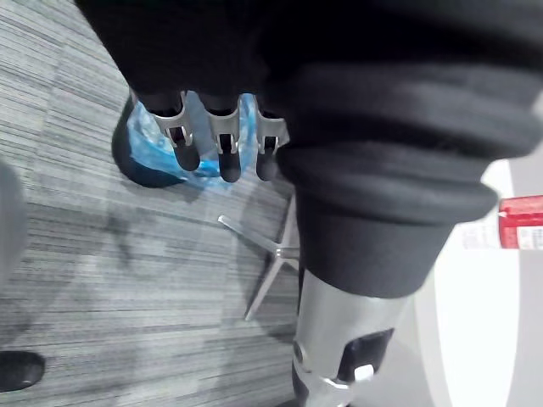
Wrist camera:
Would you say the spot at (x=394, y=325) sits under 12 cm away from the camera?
yes

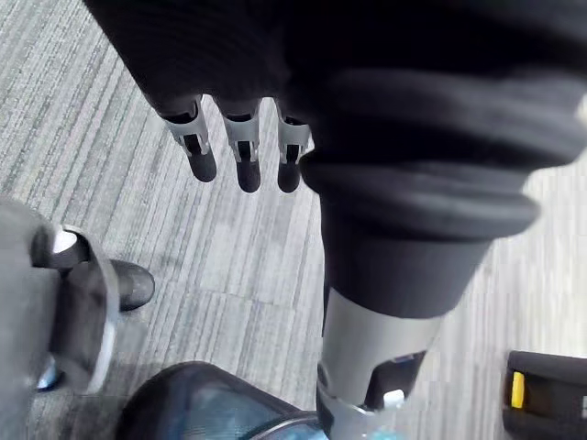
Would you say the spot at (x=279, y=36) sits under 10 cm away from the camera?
yes

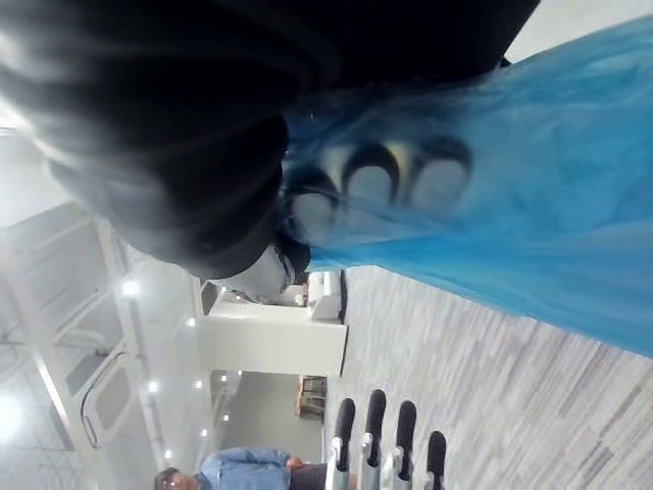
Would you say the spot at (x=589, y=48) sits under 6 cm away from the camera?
no

